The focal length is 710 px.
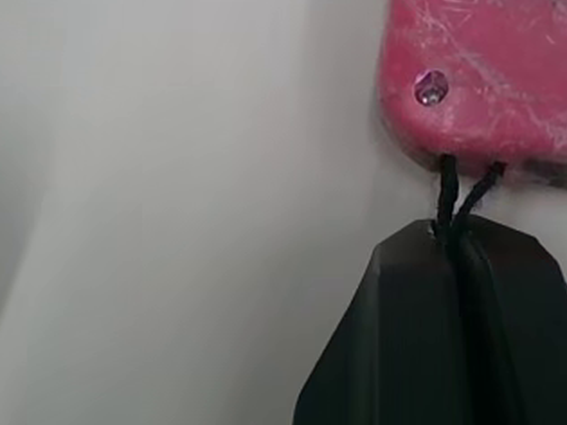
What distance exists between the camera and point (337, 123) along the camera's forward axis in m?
0.111

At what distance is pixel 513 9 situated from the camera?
94 millimetres

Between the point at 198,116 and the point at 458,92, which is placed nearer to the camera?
the point at 458,92

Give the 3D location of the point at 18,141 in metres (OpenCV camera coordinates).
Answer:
(-0.041, -0.011, 0.117)

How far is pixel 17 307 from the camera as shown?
10.8 centimetres

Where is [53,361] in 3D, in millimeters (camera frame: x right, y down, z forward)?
(-32, 21, 105)

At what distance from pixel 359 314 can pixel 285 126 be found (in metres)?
0.045

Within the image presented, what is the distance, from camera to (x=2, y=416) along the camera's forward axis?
10.3 cm

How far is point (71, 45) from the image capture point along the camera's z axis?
0.123m

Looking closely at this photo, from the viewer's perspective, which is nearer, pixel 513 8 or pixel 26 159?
pixel 513 8

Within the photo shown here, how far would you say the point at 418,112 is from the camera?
0.092m

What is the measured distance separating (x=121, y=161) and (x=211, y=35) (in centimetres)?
2.6

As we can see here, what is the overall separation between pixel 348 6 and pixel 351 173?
31 mm

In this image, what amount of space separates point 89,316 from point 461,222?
55 mm

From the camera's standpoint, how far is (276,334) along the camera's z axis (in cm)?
10.1

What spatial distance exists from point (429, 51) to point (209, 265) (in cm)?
4.4

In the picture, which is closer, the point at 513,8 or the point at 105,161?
the point at 513,8

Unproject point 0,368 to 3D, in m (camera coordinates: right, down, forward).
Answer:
(-0.039, 0.022, 0.106)

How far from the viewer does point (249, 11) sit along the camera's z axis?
0.395 feet

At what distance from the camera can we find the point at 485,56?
0.093 meters
